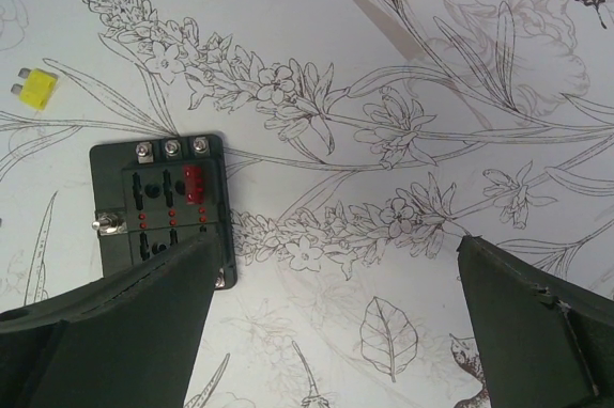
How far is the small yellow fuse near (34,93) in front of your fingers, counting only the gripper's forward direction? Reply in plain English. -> About 0.104 m.
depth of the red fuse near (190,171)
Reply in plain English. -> Estimated at 0.206 m.
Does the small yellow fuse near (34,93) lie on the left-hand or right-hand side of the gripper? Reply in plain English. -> Left, judging by the image.
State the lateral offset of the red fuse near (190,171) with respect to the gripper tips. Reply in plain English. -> Looks like 0.071 m to the left.
